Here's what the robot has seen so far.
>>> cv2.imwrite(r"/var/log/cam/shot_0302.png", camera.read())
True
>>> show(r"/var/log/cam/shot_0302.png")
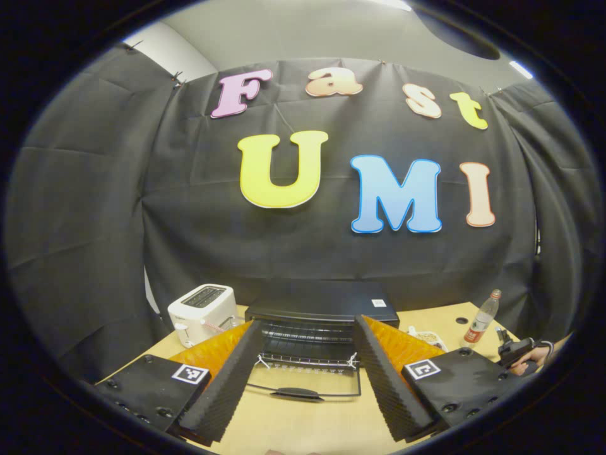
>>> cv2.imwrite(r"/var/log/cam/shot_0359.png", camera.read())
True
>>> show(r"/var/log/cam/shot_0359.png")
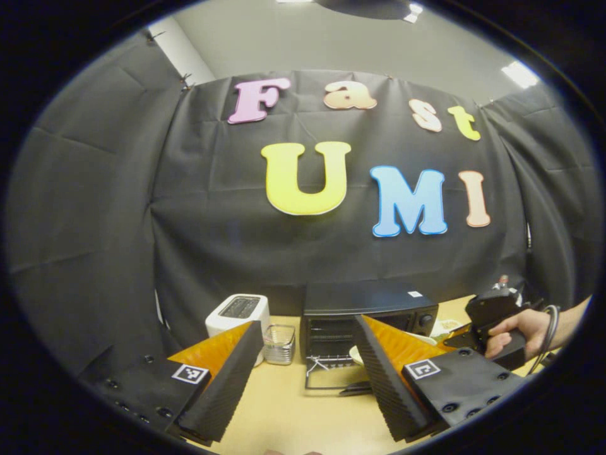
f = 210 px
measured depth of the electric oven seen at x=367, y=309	420 millimeters
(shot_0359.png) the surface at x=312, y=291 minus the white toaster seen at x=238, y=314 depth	123 millimeters
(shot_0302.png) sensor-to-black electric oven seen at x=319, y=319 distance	383 millimeters
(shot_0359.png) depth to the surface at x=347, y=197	732 millimeters
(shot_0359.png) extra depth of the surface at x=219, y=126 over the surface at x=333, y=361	340 millimeters
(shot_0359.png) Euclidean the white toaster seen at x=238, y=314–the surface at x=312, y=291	234 millimeters
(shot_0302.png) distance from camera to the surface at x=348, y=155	666 millimeters
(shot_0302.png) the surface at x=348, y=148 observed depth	663 millimeters
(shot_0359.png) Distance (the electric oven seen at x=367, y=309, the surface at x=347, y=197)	466 millimeters
